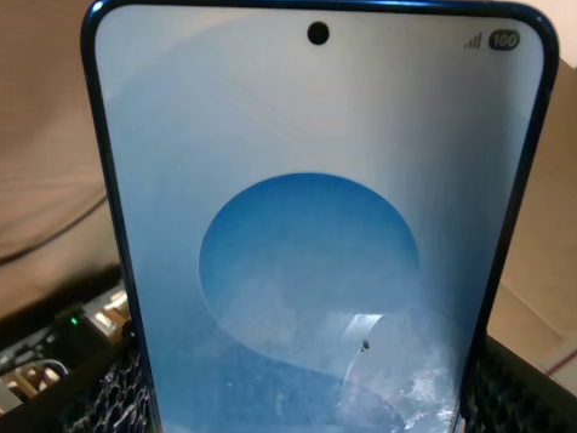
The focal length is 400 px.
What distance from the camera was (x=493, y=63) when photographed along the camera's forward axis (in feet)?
0.205

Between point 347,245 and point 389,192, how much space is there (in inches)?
0.53

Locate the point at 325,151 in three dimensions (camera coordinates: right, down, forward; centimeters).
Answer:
(0.7, -1.2, 7.1)

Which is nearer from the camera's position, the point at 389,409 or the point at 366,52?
the point at 366,52

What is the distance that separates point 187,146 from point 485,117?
0.053 m

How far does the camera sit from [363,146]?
7.0 cm

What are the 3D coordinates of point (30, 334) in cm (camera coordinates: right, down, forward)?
(-29.3, 13.4, 46.1)

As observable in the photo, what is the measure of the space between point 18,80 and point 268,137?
0.718ft

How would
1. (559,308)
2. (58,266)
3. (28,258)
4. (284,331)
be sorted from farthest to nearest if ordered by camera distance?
(559,308), (58,266), (28,258), (284,331)

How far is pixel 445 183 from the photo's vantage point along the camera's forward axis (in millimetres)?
71

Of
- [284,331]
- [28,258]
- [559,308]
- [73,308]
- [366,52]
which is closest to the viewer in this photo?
[366,52]

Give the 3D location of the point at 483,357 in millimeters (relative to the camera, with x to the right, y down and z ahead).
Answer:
(42, 30, 83)

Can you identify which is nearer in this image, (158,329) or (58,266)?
(158,329)

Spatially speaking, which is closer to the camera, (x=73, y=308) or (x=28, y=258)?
(x=28, y=258)

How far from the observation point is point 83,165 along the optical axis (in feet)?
1.101

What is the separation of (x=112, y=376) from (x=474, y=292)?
0.074 meters

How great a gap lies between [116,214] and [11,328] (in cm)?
47.1

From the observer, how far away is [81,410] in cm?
6.8

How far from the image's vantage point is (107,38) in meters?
0.065

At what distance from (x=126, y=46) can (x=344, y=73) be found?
36mm

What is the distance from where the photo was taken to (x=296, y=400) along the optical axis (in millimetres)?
93

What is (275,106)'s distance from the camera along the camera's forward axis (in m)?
0.068

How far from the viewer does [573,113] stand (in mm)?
750
